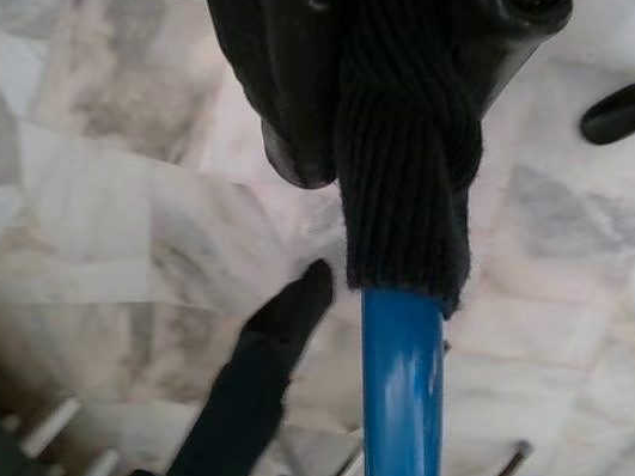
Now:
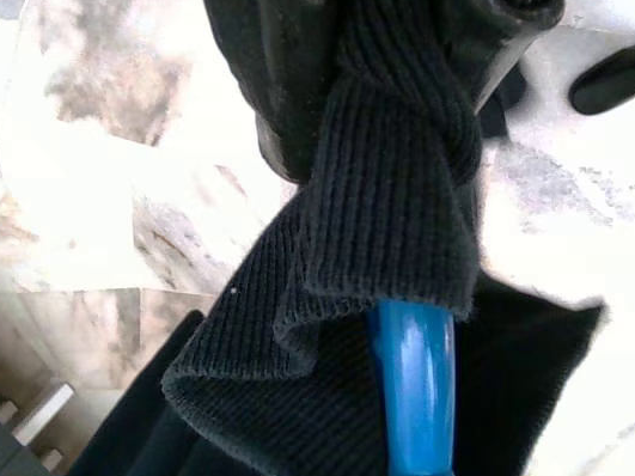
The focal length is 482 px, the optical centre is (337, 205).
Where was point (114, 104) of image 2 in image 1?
[139, 123]
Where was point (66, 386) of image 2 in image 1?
[73, 400]
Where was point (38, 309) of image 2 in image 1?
[50, 321]
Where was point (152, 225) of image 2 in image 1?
[169, 240]
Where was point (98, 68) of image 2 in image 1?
[126, 88]
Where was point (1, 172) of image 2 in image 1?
[22, 186]
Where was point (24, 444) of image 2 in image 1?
[32, 457]
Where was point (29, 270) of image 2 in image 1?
[43, 282]
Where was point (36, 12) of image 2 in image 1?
[68, 33]
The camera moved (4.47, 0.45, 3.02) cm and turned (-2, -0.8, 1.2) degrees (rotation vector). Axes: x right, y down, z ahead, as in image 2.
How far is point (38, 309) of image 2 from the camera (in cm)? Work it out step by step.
Same point in image 1: (50, 321)
Lens distortion: small
Without the rotation = (50, 321) rotated by (2, 0.8, -1.2) degrees = (64, 308)
Parallax in x = 64 − 38 = 26 px
Pixels from centre = 64 − 337 = -273 px
Depth = (focal length × move right − pixels from centre × move ahead) / parallax = (482 × 4.47 − (-273) × 3.02) / 26 = (2154.54 − (-824.46)) / 26 = 2979 / 26 = 114.6 cm
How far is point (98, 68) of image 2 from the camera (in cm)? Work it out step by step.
Same point in image 1: (126, 88)
Lens distortion: small
Without the rotation = (126, 88) rotated by (2, 0.8, -1.2) degrees = (130, 75)
Parallax in x = 130 − 98 = 32 px
Pixels from centre = 130 − 337 = -207 px
Depth = (focal length × move right − pixels from centre × move ahead) / parallax = (482 × 4.47 − (-207) × 3.02) / 32 = (2154.54 − (-625.14)) / 32 = 2779.68 / 32 = 86.9 cm
